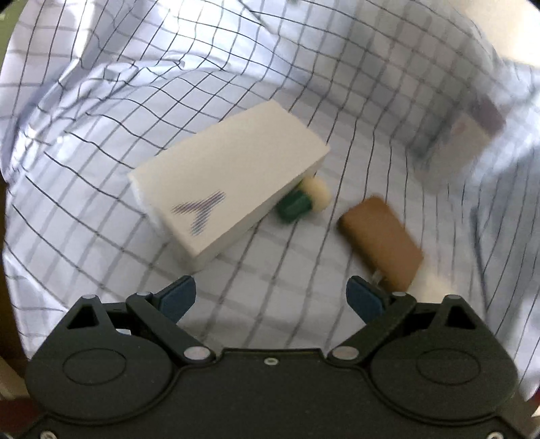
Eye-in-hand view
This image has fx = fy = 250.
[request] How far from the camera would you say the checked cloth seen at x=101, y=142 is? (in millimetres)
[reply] 230
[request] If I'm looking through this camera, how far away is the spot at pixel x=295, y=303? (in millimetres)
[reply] 208
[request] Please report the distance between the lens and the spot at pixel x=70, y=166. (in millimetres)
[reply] 213
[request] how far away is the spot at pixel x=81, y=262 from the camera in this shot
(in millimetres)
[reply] 184
